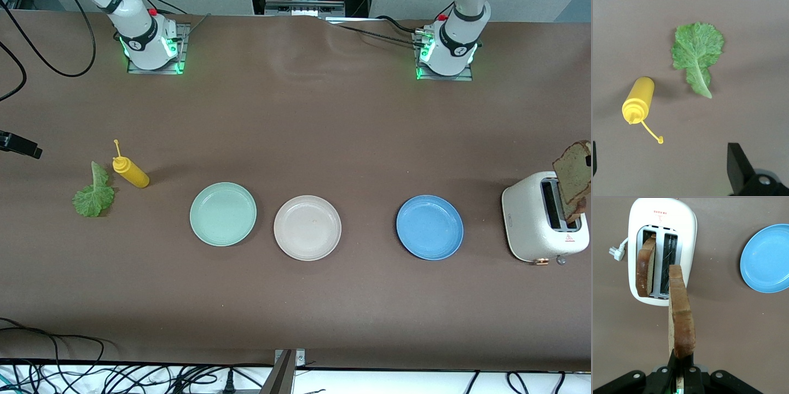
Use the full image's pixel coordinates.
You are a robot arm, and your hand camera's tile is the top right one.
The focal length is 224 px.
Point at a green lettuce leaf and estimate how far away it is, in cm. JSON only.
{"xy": [697, 51], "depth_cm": 49.1}
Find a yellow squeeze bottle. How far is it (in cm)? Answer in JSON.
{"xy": [637, 101], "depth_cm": 39.6}
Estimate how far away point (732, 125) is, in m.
0.569
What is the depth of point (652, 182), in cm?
61.3
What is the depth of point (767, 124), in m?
0.571
